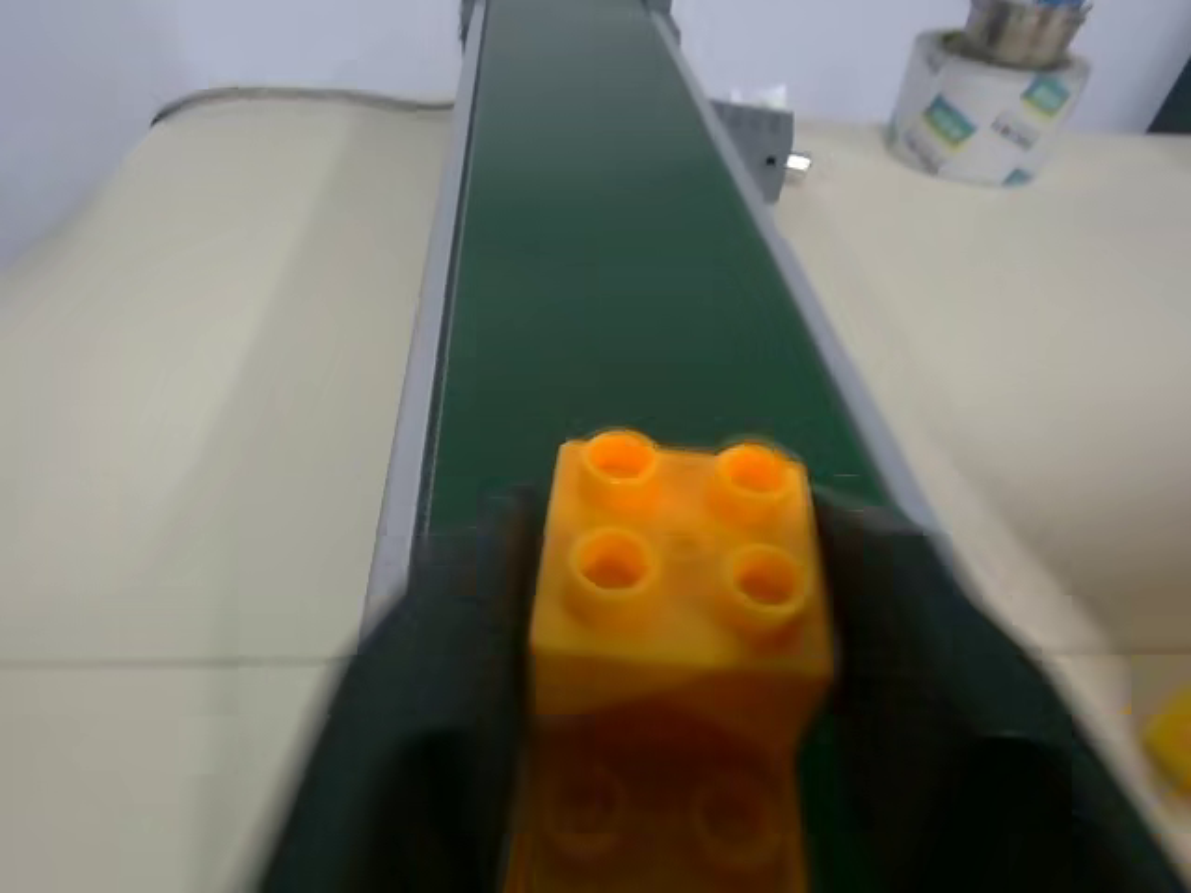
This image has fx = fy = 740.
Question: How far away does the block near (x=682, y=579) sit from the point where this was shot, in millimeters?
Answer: roughly 82 millimeters

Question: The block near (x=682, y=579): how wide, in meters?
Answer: roughly 0.03 meters

